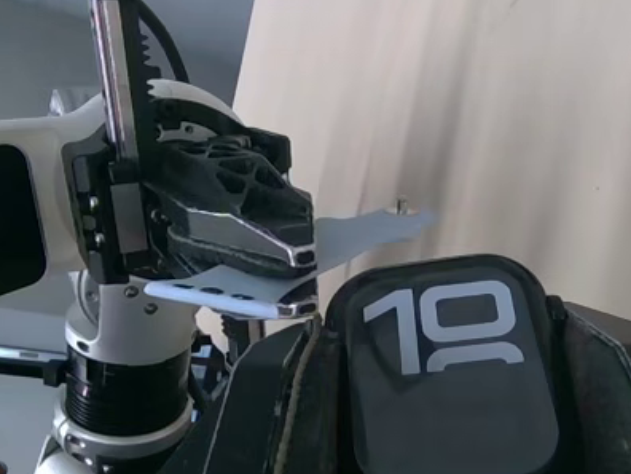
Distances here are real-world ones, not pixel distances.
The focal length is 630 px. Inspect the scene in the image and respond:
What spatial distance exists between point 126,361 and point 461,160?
168 mm

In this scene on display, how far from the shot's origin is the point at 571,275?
19.5 centimetres

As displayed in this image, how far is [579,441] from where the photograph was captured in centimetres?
8.0

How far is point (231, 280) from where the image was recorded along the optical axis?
14.4 centimetres

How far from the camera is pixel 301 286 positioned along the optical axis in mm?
127

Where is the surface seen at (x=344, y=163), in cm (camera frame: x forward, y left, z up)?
(38.9, -1.8, 4.4)

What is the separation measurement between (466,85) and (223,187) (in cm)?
16.8

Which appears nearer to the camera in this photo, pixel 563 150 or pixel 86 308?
pixel 563 150

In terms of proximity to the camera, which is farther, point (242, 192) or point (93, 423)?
point (93, 423)

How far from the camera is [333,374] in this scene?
88mm

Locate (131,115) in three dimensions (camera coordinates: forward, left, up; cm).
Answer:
(16.7, 4.6, 3.1)

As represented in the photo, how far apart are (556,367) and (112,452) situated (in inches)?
10.24

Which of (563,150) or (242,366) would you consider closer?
(242,366)

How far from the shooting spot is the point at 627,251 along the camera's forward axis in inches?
6.95

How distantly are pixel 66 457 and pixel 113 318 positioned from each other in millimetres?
93

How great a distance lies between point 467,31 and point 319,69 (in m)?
0.199

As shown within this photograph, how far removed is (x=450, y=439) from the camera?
0.082 meters

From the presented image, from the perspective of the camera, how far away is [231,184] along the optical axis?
0.489 feet

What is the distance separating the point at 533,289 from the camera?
9.4cm

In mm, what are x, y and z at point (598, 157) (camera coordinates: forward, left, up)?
(196, -90, 25)

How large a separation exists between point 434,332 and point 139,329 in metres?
0.205

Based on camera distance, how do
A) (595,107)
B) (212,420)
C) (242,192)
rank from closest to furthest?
(212,420), (242,192), (595,107)

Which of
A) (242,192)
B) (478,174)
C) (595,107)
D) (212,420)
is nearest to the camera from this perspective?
(212,420)
